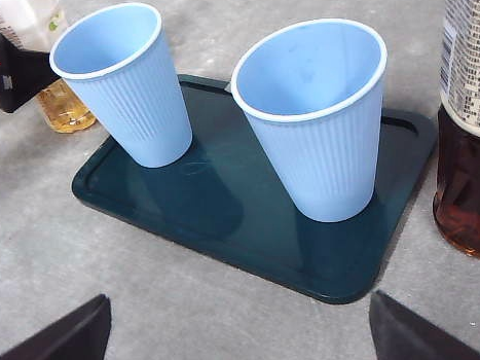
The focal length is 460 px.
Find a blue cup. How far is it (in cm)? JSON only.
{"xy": [130, 39], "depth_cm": 35.3}
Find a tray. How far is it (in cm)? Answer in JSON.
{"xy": [221, 203], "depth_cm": 34.6}
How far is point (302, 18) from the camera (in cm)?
46.6
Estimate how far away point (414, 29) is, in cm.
41.0
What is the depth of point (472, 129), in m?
0.202
